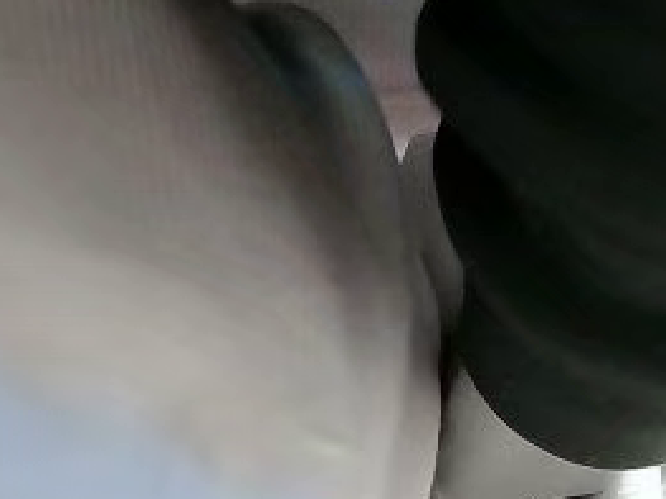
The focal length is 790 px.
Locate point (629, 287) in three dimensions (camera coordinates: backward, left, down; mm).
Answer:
(-81, -29, 4)

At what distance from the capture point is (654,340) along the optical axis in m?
0.08

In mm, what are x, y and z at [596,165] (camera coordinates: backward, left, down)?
(-72, -23, -7)

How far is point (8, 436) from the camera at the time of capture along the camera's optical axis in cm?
10.8

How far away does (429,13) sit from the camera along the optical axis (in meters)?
0.08

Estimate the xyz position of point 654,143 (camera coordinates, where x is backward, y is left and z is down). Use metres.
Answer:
(-0.068, -0.026, -0.008)

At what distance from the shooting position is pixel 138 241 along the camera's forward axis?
10.7 cm

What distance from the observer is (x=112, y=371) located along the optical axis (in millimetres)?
108

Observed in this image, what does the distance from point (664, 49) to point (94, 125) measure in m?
0.07

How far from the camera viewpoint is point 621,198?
0.239ft

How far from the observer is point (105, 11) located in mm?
106

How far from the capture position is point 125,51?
10.7 centimetres

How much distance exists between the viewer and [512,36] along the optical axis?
0.237 ft
